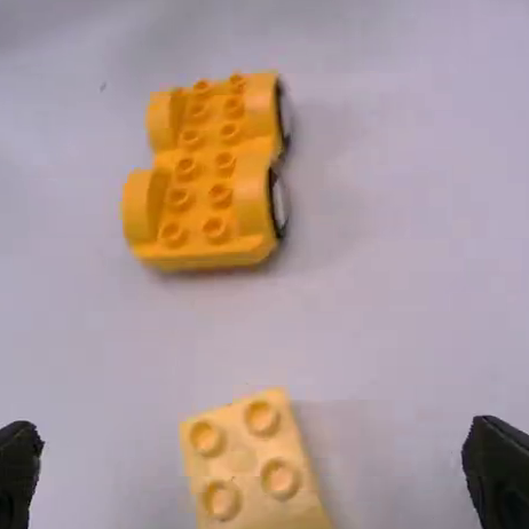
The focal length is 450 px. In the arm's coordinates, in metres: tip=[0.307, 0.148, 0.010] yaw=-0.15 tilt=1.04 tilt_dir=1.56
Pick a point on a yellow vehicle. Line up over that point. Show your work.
Yellow vehicle: pixel (208, 208)
Going straight down, the gripper lands at: (281, 469)
Gap right in the image ≈ -0.023 m
Gap up in the image ≈ 0.093 m
Image right, in the arm's axes = (cos(yaw), sin(yaw)) = (cos(-0.15), sin(-0.15)) = (0.989, -0.149)
Image up, in the arm's axes = (-sin(yaw), cos(yaw)) = (0.149, 0.989)
Move = gap right * image right + gap up * image up = -0.023 * (0.989, -0.149) + 0.093 * (0.149, 0.989) = (-0.009, 0.095) m
Goal = tip + move = (0.307, 0.148) + (-0.009, 0.095) = (0.298, 0.243) m
Length of the move = sqrt((-0.009)^2 + 0.095^2) = 0.095 m
Lined up before moving (within 0.02 m)? 0.095 >= 0.02, so no
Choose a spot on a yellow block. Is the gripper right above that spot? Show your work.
Yellow block: pixel (246, 463)
Going straight down, the gripper lands at: (281, 469)
Gap right in the image ≈ -0.009 m
Gap up in the image ≈ 0.003 m
Image right, in the arm's axes = (cos(yaw), sin(yaw)) = (cos(-0.15), sin(-0.15)) = (0.989, -0.149)
Image up, in the arm's axes = (-sin(yaw), cos(yaw)) = (0.149, 0.989)
Move = gap right * image right + gap up * image up = -0.009 * (0.989, -0.149) + 0.003 * (0.149, 0.989) = (-0.008, 0.004) m
Goal = tip + move = (0.307, 0.148) + (-0.008, 0.004) = (0.299, 0.152) m
Length of the move = sqrt((-0.008)^2 + 0.004^2) = 0.009 m
Lined up (within 0.02 m)? 0.009 < 0.02, so yes
